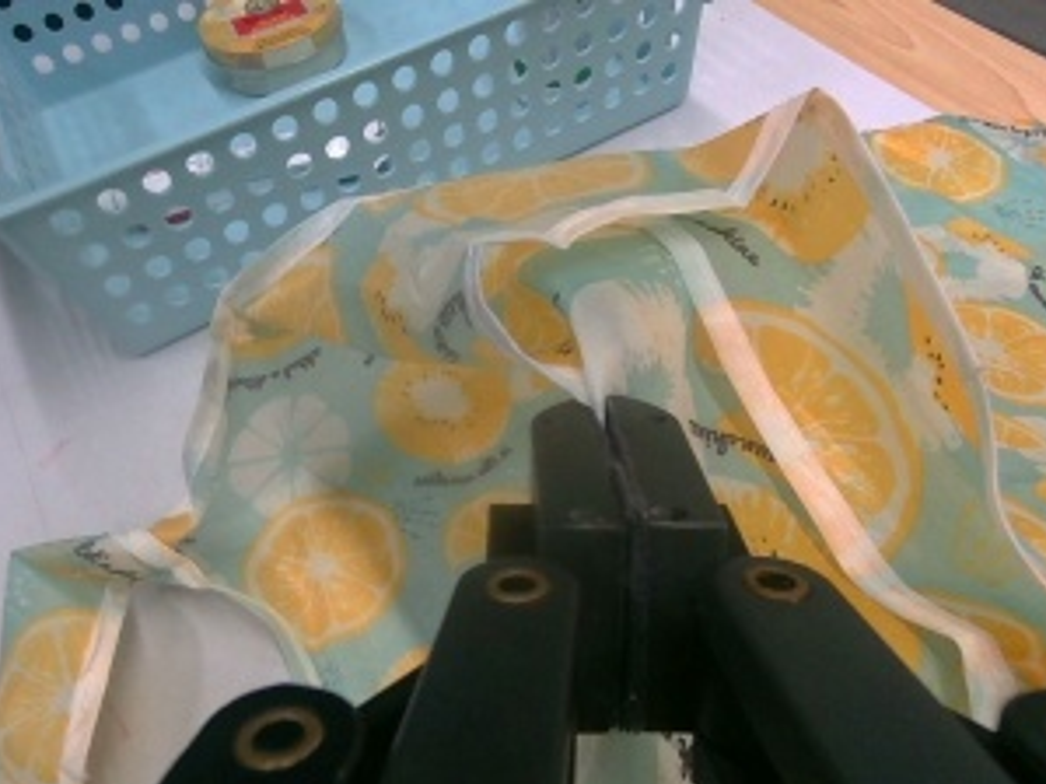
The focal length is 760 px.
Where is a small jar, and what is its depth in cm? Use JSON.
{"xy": [271, 40], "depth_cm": 35.8}
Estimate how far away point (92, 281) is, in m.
0.258
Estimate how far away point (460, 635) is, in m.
0.065
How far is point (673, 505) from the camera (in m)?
0.083
